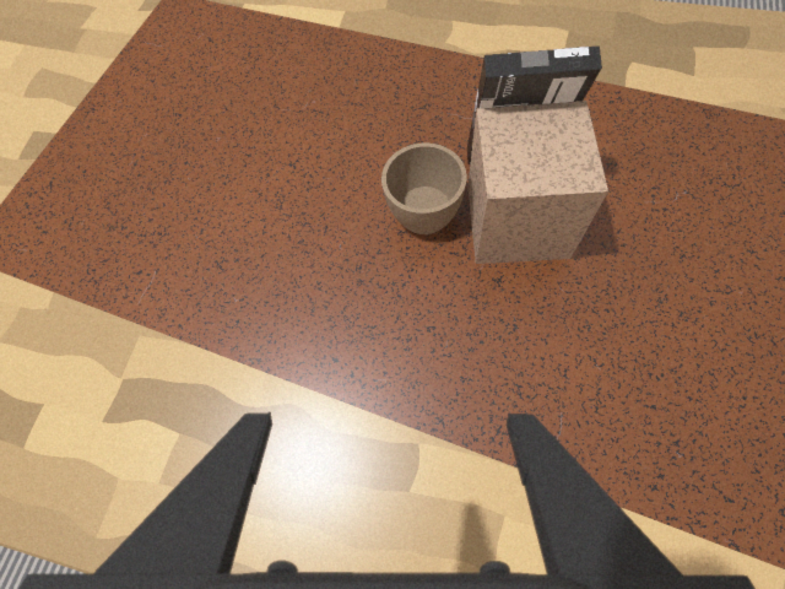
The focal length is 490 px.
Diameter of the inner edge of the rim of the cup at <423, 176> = 0.055 metres
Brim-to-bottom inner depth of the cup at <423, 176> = 0.040 metres
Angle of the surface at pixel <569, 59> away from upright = 76°
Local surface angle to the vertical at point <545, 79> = 13°
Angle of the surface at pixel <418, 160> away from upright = 6°
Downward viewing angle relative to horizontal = 66°
